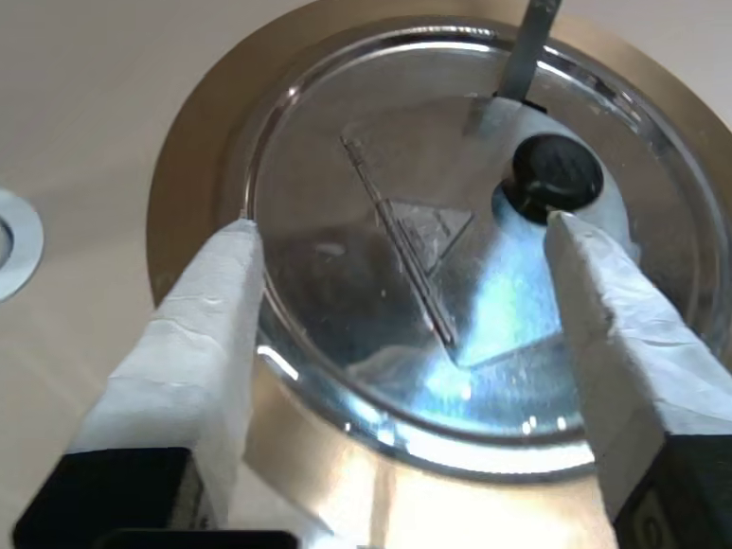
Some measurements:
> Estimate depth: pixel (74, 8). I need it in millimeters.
331
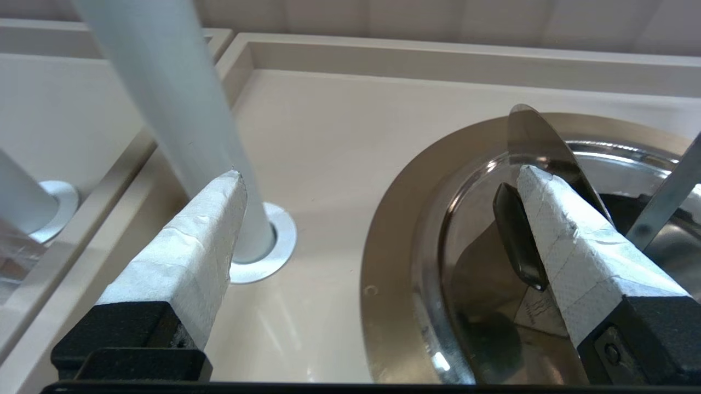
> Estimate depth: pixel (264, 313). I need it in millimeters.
197
